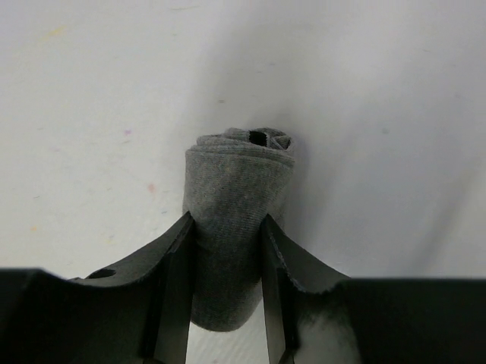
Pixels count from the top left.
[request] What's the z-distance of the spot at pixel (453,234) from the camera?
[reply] 6.7 inches.
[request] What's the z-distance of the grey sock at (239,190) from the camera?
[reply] 4.9 inches.
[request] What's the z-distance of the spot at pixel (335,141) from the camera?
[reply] 7.1 inches.
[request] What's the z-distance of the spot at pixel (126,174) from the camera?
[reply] 7.9 inches.
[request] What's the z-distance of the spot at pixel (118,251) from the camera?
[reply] 7.8 inches.
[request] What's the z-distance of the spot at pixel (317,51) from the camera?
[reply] 7.3 inches.
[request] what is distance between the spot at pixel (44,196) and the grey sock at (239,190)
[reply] Around 6.4 inches.
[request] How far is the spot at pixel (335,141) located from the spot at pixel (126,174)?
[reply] Estimated: 5.4 inches.
